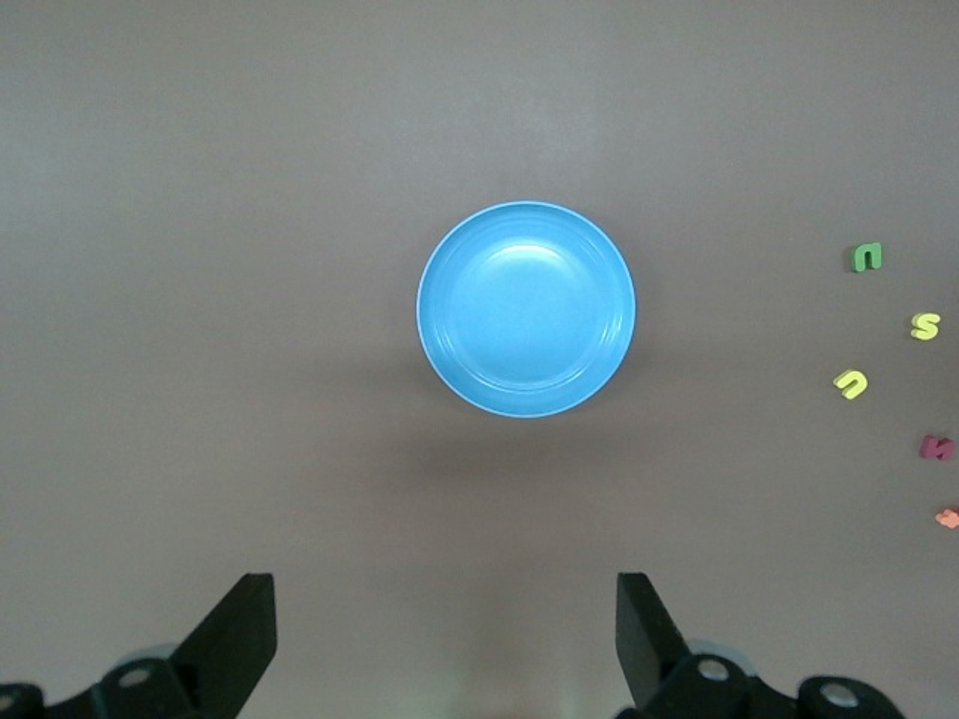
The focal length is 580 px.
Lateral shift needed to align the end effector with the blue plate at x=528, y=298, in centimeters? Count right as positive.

5.1

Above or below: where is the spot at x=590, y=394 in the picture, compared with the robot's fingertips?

above

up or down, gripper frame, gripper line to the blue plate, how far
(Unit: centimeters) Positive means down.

-9.1

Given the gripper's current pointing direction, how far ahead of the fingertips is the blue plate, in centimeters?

38.8

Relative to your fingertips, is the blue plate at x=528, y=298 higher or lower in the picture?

higher

